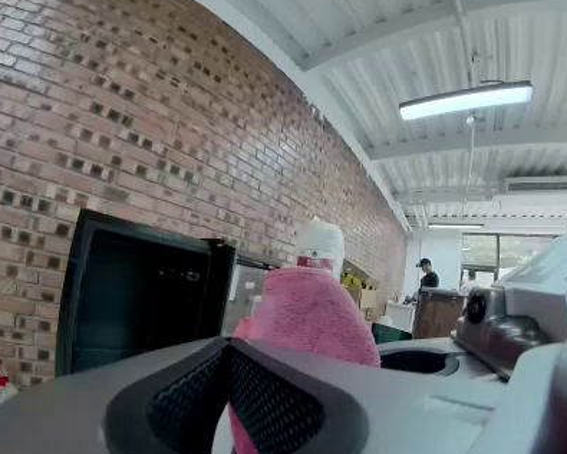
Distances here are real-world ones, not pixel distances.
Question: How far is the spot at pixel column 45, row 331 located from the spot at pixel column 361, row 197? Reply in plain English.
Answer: Between the spot at pixel column 45, row 331 and the spot at pixel column 361, row 197, the distance is 2891mm.

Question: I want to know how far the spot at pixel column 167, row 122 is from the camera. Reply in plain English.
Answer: From the lens, the spot at pixel column 167, row 122 is about 809mm away.

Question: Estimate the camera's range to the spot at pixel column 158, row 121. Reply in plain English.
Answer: The distance between the lens and the spot at pixel column 158, row 121 is 776mm.

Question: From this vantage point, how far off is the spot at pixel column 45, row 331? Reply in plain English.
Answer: Relative to the camera, the spot at pixel column 45, row 331 sits at a depth of 417mm.

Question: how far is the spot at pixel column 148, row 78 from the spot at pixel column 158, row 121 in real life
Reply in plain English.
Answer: A string stretched from the spot at pixel column 158, row 121 to the spot at pixel column 148, row 78 would measure 219mm.

